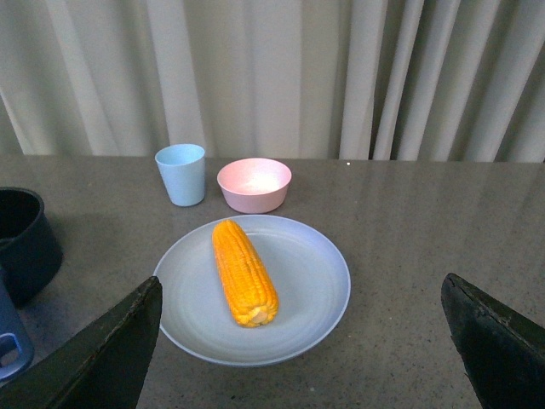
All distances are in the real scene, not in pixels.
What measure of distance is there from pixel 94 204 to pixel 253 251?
0.328 m

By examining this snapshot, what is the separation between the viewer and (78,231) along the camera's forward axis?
1.664 ft

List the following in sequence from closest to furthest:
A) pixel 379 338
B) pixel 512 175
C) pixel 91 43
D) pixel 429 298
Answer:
pixel 379 338
pixel 429 298
pixel 91 43
pixel 512 175

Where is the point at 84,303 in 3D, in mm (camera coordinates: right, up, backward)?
(-220, -111, -393)

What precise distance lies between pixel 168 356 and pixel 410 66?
1.951 ft

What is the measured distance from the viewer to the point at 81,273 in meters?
0.434

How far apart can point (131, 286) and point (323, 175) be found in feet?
1.283

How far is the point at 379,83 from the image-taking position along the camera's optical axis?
2.034 feet

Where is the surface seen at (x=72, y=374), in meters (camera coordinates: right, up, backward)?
(-0.038, -0.031, -0.063)

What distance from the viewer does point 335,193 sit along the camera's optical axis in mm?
592

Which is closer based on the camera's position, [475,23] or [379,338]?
[379,338]

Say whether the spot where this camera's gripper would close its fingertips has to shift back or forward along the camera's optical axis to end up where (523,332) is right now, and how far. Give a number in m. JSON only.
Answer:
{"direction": "back", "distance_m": 0.027}

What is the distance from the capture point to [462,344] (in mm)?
90

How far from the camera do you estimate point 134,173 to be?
2.158 ft

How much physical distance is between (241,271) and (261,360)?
0.091 meters

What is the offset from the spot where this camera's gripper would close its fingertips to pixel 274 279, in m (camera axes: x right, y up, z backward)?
(-0.006, -0.064, -0.313)

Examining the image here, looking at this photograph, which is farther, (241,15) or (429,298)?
(241,15)

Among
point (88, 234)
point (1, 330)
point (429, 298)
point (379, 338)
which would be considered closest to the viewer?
point (1, 330)

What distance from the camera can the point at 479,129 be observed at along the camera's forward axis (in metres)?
0.674

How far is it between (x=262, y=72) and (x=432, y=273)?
431 mm

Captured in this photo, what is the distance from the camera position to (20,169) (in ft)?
2.205

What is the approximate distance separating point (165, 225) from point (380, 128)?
0.441 m

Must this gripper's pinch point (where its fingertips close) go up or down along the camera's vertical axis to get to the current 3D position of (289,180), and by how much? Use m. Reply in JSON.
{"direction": "up", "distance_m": 0.067}

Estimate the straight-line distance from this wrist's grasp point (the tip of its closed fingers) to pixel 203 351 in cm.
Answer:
26.3

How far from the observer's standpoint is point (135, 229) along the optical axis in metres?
0.511

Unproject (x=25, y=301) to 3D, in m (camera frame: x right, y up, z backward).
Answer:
(-0.291, -0.109, -0.396)

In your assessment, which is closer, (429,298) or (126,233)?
(429,298)
